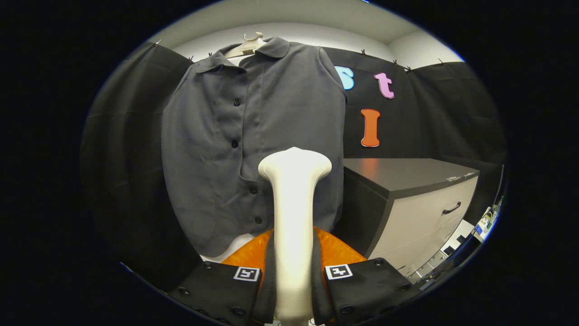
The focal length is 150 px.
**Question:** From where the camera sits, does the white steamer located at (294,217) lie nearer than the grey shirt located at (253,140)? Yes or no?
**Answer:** Yes

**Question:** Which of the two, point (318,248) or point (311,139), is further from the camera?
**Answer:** point (311,139)

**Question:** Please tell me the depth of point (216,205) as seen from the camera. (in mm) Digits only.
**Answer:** 288

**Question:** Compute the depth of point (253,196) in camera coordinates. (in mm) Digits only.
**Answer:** 282

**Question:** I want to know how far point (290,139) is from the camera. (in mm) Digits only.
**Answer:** 285

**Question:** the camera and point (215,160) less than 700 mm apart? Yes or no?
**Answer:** Yes

